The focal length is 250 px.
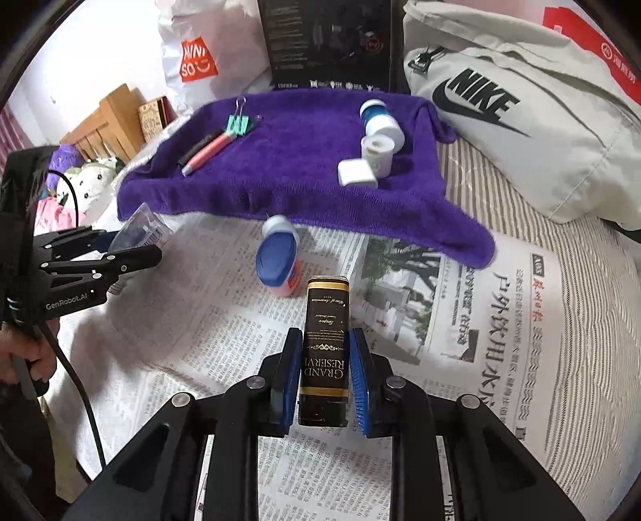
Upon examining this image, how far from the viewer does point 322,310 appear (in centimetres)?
12.9

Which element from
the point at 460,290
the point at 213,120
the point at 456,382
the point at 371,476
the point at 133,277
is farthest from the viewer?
the point at 213,120

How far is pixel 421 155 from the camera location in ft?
0.613

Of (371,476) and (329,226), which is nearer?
(371,476)

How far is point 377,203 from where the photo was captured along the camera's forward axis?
0.157 meters

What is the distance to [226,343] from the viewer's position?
151 mm

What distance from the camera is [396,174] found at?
0.690ft

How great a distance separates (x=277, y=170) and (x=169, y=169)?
0.530 feet

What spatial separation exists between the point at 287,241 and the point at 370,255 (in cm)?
6.2

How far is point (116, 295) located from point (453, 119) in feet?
1.379

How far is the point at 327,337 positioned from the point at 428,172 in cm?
14.1

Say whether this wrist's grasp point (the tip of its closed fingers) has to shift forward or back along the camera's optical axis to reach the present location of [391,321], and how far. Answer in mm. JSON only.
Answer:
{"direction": "forward", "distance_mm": 21}

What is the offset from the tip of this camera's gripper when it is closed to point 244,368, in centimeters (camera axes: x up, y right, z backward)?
(-2.4, -5.2, -1.2)

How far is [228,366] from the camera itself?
0.142 meters

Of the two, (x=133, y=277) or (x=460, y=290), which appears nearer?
(x=460, y=290)

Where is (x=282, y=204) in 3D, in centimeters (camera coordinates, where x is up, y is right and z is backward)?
(5.2, -3.3, -18.0)

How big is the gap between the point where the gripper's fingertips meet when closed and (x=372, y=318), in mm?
38

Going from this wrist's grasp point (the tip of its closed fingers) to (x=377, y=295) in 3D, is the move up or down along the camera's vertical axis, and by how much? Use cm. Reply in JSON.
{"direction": "up", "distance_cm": 2.1}

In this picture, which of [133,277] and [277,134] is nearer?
[133,277]

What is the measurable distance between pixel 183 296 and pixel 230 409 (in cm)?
14.0

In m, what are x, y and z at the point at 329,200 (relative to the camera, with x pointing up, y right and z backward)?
(0.050, 0.002, -0.166)

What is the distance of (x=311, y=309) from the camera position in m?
0.129

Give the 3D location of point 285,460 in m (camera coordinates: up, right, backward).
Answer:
(-0.102, -0.022, -0.104)

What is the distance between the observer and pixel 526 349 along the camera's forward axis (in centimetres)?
12.3

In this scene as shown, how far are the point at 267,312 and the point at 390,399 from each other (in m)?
0.109

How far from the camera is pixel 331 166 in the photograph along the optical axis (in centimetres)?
22.2

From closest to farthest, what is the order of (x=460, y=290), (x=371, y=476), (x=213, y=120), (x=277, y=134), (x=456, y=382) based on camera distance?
1. (x=371, y=476)
2. (x=456, y=382)
3. (x=460, y=290)
4. (x=277, y=134)
5. (x=213, y=120)
